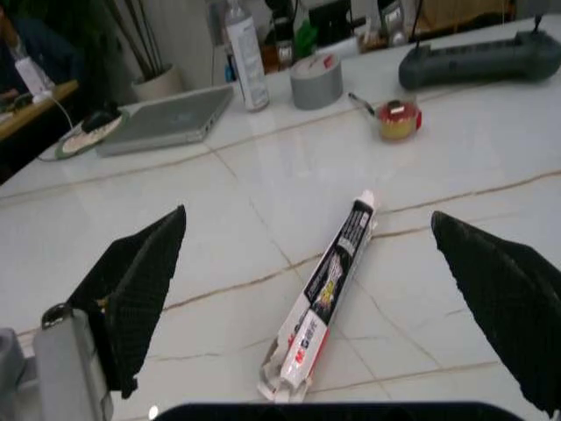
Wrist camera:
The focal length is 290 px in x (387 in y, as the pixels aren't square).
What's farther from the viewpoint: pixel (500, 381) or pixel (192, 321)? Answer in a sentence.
The more distant is pixel (192, 321).

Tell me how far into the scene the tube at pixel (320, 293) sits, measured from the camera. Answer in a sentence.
That's 25.7 cm.

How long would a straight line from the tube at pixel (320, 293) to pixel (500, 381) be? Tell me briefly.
14.0 cm

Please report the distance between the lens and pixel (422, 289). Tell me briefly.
Approximately 26.4 cm.

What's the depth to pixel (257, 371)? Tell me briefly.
Estimated at 25.6 cm.

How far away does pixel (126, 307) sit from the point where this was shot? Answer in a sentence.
It's 7.7 cm away.

